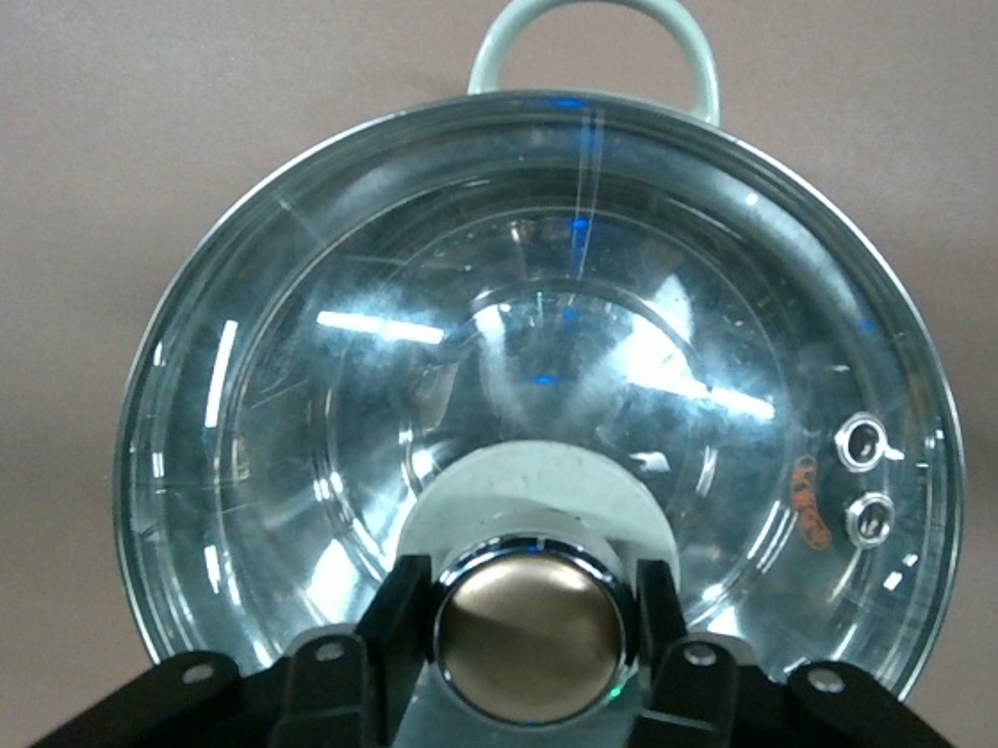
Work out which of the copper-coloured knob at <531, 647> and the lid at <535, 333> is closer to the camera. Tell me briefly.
Pretty sure it's the copper-coloured knob.
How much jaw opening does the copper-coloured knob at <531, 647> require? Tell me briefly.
The copper-coloured knob at <531, 647>: about 3.8 centimeters.
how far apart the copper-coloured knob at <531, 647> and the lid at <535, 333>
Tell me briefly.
Around 9.3 centimeters.
